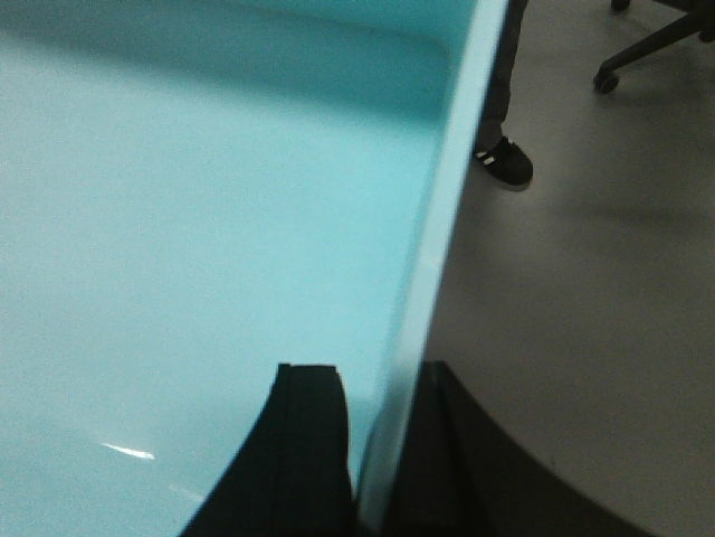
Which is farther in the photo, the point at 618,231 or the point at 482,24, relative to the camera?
the point at 618,231

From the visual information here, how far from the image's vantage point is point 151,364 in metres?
0.21

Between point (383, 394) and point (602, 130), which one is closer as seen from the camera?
point (383, 394)

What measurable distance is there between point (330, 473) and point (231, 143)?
0.17 meters

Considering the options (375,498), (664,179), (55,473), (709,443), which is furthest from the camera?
(664,179)

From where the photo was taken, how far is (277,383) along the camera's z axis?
0.10 metres

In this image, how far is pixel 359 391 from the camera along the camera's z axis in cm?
20.4

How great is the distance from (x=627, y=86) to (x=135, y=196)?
1588 mm

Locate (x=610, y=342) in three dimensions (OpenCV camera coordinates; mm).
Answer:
(560, 205, 1232)

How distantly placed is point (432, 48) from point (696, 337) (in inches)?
50.55

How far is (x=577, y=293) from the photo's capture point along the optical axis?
1268mm

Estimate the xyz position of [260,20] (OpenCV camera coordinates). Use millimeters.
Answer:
(-38, -91, 221)

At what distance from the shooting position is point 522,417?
1158mm

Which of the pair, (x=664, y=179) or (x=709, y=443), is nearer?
(x=709, y=443)

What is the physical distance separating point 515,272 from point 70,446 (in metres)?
1.19

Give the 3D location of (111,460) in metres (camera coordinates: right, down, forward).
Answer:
(-0.089, 0.076, 0.202)

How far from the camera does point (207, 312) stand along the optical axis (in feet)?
0.70

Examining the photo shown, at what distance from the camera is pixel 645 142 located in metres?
1.43

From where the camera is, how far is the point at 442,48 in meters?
0.23

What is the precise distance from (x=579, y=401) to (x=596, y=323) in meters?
0.18

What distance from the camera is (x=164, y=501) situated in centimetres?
19.8

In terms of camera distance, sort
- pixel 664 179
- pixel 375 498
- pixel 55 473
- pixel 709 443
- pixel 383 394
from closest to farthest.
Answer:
pixel 375 498 < pixel 383 394 < pixel 55 473 < pixel 709 443 < pixel 664 179

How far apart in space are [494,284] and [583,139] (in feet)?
1.56
